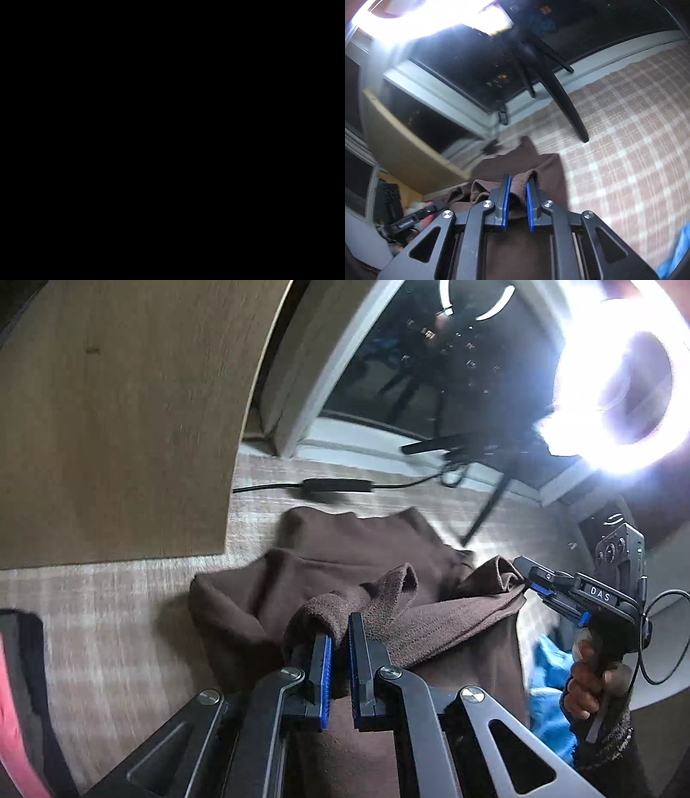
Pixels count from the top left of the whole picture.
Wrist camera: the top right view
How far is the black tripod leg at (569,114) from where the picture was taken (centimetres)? Somewhere near 16.2cm.
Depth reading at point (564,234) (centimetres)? It's roughly 5.2cm from the lens.
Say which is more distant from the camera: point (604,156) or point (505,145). Probably point (505,145).
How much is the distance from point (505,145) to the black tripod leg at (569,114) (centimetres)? ~17.1cm
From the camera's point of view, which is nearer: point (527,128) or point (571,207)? Point (571,207), it seems.
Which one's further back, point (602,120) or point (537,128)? Point (537,128) is further away.
